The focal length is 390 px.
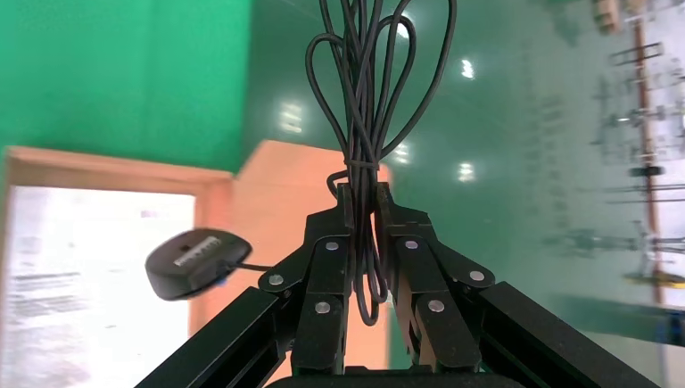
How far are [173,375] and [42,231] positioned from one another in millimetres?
330

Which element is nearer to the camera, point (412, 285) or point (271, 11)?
point (412, 285)

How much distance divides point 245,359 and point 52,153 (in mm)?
334

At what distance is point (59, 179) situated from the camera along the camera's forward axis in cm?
33.0

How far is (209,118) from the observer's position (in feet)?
1.443

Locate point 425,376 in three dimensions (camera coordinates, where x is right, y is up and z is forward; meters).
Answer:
(0.014, -0.032, 0.067)

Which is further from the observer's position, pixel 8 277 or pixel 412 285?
pixel 8 277

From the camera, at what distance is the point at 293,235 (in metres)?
0.416

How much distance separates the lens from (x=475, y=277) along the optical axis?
102 mm

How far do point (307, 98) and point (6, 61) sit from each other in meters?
0.328

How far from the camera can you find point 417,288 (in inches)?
3.74

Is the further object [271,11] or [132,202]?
[271,11]

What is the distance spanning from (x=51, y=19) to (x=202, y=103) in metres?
0.150

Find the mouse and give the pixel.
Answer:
(195,261)

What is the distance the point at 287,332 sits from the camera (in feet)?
0.330

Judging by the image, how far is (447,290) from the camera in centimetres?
9.4

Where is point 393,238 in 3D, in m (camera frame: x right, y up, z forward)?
(0.016, -0.014, 0.119)

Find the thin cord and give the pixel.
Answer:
(369,91)

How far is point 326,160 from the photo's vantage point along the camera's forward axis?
1.466 ft
